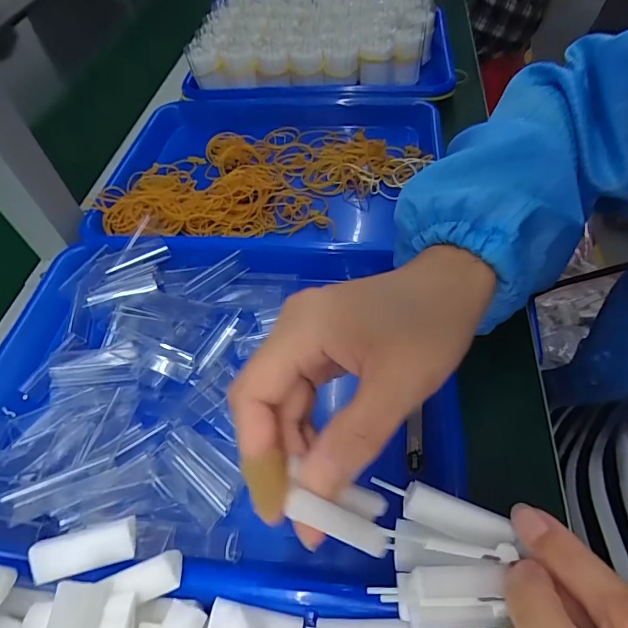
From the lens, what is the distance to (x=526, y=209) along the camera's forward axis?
19.9 centimetres

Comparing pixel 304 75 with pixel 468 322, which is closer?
pixel 468 322

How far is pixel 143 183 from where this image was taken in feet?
1.42

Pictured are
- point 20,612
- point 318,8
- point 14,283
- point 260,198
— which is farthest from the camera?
point 14,283

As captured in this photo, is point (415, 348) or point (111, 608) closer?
point (415, 348)

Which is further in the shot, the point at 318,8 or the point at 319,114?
the point at 318,8

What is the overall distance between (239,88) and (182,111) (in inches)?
2.87

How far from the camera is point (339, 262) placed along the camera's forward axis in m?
0.35

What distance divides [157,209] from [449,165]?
0.882ft

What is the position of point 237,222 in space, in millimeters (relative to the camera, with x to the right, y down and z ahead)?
(-70, -85, 390)

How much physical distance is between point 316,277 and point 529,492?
22.6 cm

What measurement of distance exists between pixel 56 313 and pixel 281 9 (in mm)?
469

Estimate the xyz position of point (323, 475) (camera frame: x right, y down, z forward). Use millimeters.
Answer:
(4, 62, 163)

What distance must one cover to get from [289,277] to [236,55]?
12.02 inches

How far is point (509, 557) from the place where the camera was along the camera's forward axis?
0.17 m

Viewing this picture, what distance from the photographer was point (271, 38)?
0.50m

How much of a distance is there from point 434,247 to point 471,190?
31mm

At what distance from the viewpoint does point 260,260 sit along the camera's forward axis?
0.35 metres

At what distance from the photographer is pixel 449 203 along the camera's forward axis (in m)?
0.20

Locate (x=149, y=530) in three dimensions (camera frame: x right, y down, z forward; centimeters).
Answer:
(-9.3, 12.3, 24.0)

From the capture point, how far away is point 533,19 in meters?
1.05

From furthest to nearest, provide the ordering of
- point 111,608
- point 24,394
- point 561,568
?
1. point 24,394
2. point 111,608
3. point 561,568

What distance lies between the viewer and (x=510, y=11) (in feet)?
3.35
